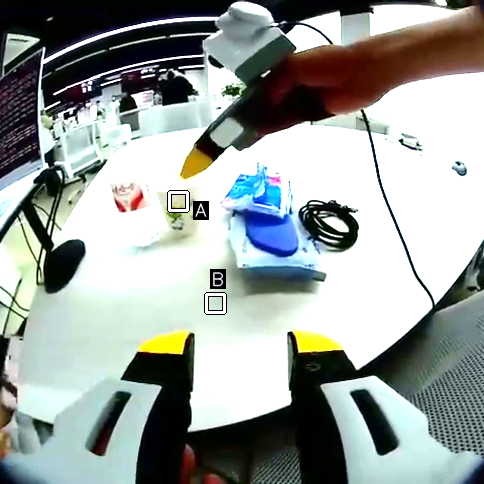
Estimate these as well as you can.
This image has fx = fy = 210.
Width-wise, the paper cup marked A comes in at 5.8 centimetres.
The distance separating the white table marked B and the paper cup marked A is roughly 13.9 centimetres.
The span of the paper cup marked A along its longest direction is 9.5 centimetres.
